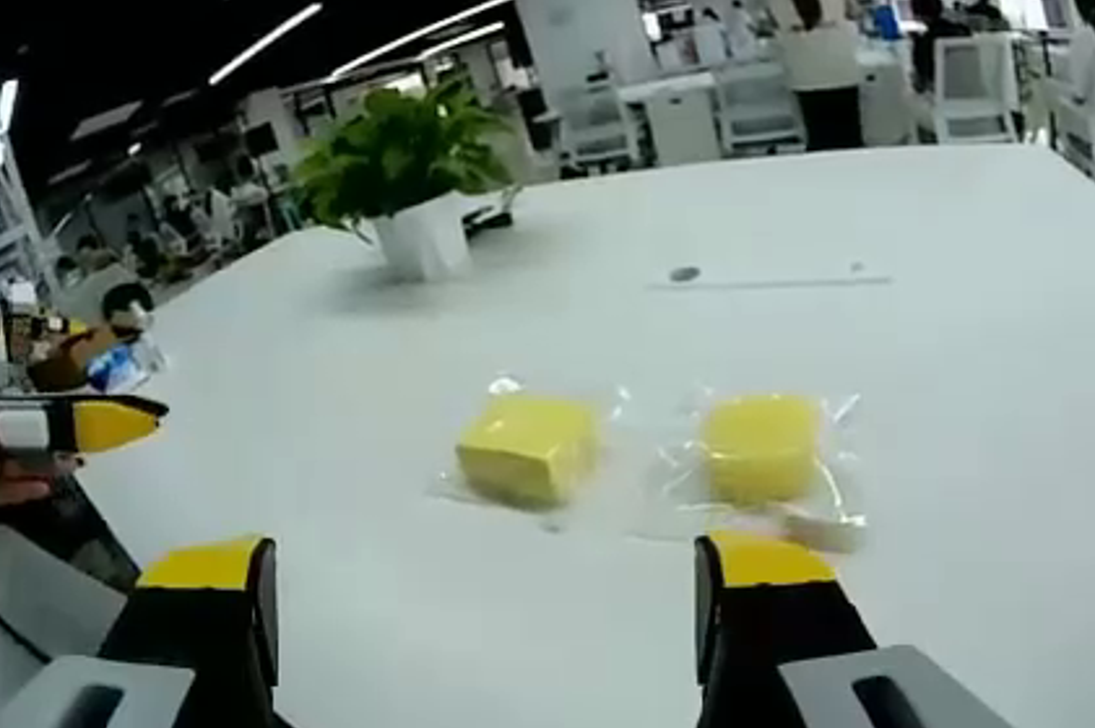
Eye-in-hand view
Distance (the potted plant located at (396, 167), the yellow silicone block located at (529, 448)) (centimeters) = 54.4
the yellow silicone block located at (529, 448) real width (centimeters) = 9.8
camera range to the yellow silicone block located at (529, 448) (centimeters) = 36.8
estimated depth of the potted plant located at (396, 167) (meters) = 0.791
